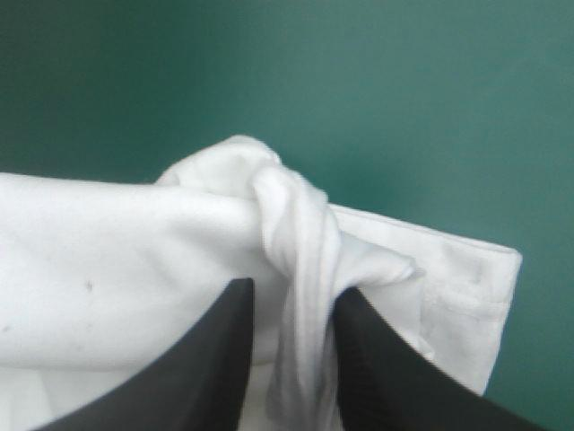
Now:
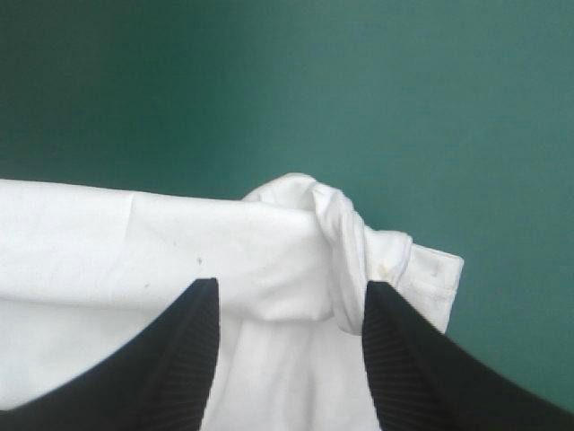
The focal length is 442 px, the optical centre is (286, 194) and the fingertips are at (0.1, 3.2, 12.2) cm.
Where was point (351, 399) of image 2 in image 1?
out of view
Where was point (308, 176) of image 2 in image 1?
[259, 144]
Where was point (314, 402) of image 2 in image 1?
out of view
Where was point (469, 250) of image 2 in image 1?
[529, 243]
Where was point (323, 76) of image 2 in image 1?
out of view
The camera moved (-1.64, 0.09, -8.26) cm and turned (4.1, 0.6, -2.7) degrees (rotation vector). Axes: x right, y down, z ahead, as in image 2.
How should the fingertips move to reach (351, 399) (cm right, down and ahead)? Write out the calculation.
In image 1: out of view, so can't triangulate
Estimated depth ≈ 22.5 cm
Right of the camera = (x - centre x) * depth / focal length = (351 - 286) * 22.5 / 442 = 3.3 cm
Down from the camera = (y - centre y) * depth / focal length = (399 - 194) * 22.5 / 442 = 10.4 cm
From the fingertips = (right, down, depth) - fingertips = (3.3, 10.4, 22.5) - (0.1, 3.2, 12.2) = (3.2, 7.2, 10.3) cm
Between the fingers? no
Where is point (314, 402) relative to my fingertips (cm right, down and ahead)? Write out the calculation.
In image 1: out of view, so can't triangulate
Estimated depth ≈ 22.7 cm
Right of the camera = (x - centre x) * depth / focal length = (314 - 286) * 22.7 / 442 = 1.4 cm
Down from the camera = (y - centre y) * depth / focal length = (402 - 194) * 22.7 / 442 = 10.7 cm
From the fingertips = (right, down, depth) - fingertips = (1.4, 10.7, 22.7) - (0.1, 3.2, 12.2) = (1.3, 7.5, 10.5) cm
Between the fingers? no
